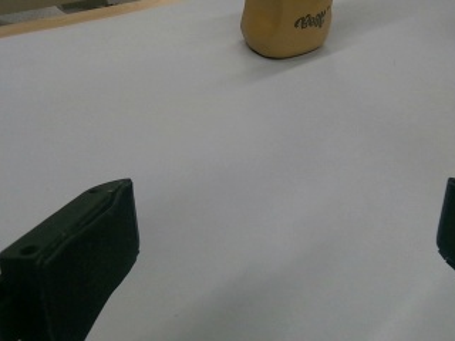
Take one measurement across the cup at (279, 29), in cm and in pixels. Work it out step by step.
Actual span ≈ 8.2 cm
Endpoints: (241, 29), (329, 29)
Span in the image = 329 - 241 = 88 px
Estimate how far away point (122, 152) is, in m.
0.197
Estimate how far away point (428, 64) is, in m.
0.288
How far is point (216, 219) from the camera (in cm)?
16.4
